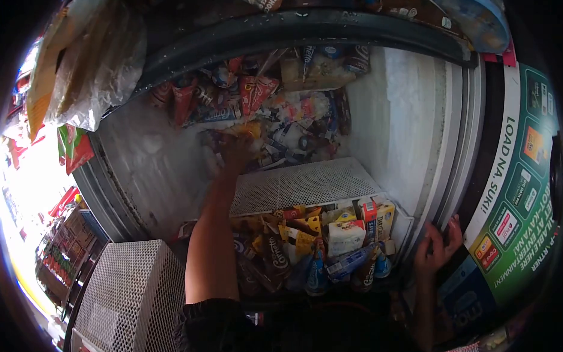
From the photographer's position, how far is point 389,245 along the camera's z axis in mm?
357

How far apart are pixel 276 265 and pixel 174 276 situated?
20.3 cm

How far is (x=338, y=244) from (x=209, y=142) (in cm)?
52.2

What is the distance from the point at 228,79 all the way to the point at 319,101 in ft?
1.171

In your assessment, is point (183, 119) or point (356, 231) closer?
point (356, 231)

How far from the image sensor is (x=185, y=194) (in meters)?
0.493

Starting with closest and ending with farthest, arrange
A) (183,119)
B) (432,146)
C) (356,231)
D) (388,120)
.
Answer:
(432,146)
(356,231)
(388,120)
(183,119)

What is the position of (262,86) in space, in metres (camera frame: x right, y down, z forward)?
(-0.048, -0.220, 0.415)

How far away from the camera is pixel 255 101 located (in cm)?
45.7

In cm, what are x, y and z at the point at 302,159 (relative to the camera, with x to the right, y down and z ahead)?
(7.9, -6.5, 70.4)

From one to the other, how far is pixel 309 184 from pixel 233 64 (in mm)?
343

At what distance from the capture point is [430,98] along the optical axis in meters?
0.191

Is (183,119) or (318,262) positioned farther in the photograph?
(183,119)

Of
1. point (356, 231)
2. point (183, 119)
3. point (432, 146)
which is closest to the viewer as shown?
point (432, 146)

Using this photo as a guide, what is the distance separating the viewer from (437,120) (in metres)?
0.196

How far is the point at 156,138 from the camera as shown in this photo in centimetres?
35.6

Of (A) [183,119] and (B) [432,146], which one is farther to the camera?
(A) [183,119]

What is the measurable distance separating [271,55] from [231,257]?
13.57 inches

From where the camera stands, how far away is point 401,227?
333mm

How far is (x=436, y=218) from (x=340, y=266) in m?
0.220

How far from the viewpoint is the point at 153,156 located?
350 mm

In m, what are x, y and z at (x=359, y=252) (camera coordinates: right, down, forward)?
(0.163, 0.158, 0.337)

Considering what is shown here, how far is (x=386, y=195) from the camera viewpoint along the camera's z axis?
14.54 inches
